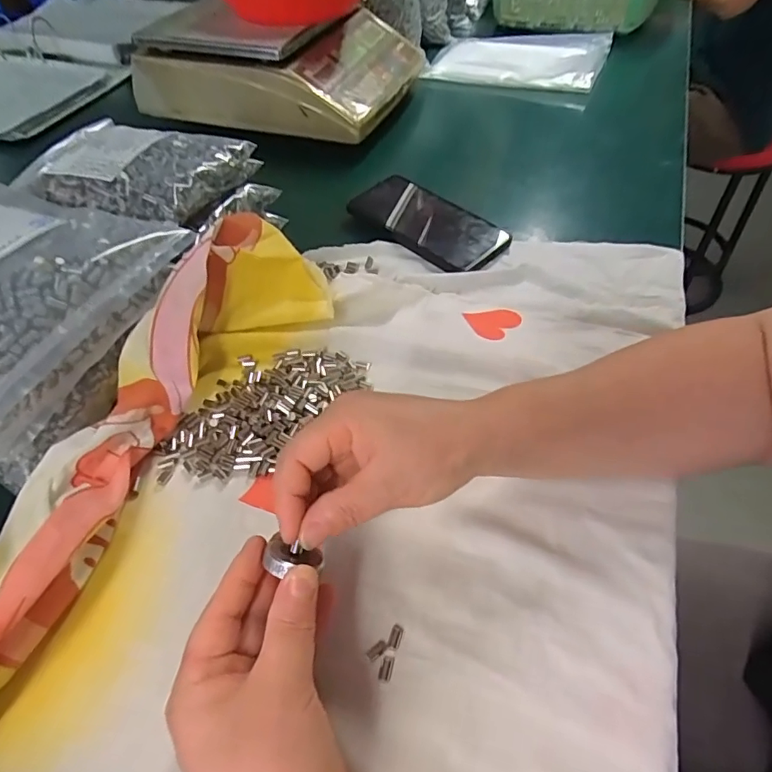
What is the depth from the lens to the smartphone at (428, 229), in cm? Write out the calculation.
Opposite edges: (362, 192), (492, 260)
True span across the line of sight ≈ 14.7 cm
Span in pixels = √((492 − 362)² + (260 − 192)²) = 147 px
Focal length ≈ 510 px
Depth = focal length × true span / span in pixels = 510 × 14.7 / 147 = 51.0 cm
